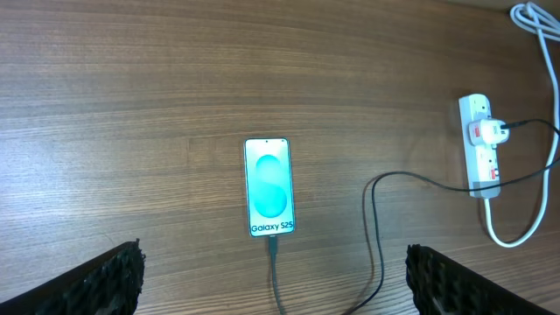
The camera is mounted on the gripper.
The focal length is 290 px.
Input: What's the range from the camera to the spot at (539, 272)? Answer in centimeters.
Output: 59.3
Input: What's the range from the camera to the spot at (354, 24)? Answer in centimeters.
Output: 52.4
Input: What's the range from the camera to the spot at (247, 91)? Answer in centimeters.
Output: 44.6
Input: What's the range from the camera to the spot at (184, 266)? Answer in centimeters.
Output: 38.9
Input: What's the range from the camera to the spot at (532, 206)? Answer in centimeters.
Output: 60.9
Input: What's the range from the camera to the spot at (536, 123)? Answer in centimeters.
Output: 64.6
